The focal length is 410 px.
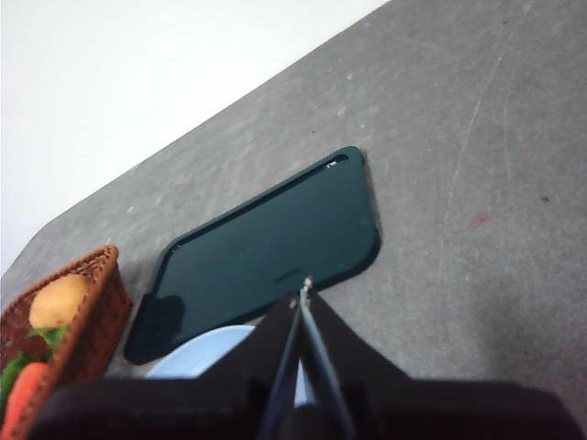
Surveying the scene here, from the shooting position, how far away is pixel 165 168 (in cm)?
74.5

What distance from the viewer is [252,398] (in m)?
0.061

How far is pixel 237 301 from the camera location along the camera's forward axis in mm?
352

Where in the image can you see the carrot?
(20, 399)

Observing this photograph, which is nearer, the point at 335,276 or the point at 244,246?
the point at 335,276

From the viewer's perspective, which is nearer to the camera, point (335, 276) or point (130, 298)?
point (335, 276)

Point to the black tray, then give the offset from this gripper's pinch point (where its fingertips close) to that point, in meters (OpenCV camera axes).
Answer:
(267, 252), offset (-0.031, 0.001, 0.251)

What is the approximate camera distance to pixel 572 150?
0.266 m

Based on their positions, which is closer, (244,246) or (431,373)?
(431,373)

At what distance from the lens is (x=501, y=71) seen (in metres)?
0.363

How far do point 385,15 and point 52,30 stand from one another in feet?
1.818

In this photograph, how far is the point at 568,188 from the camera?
25.0 cm

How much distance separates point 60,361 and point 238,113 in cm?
48.3

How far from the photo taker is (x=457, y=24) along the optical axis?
471 mm

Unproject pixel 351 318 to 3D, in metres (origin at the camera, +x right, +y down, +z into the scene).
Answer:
(0.035, 0.068, 0.280)

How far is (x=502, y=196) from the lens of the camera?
0.274 meters

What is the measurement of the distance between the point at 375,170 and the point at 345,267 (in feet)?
0.360

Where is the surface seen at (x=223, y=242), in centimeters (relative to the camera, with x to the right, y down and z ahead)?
(-8.1, 2.5, 43.0)

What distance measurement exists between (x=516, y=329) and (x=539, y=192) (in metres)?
0.095
